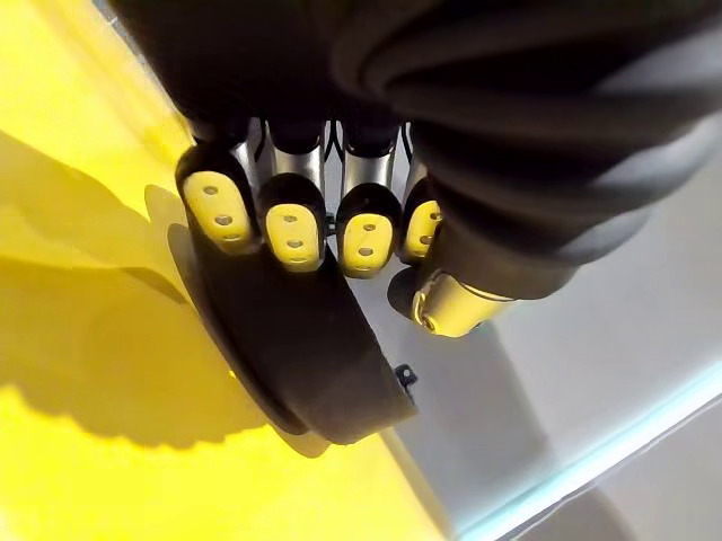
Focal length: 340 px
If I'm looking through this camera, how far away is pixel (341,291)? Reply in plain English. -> Close to 121 millimeters.
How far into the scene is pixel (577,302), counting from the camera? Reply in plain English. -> The camera is 798 millimeters from pixel (577,302).
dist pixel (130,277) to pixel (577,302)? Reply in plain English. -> About 882 millimeters.
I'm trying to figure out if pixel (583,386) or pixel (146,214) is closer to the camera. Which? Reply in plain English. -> Pixel (146,214) is closer to the camera.
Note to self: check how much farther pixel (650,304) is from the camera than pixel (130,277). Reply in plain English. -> 657 millimeters.
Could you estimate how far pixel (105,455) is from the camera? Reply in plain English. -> It's roughly 95 millimeters from the lens.
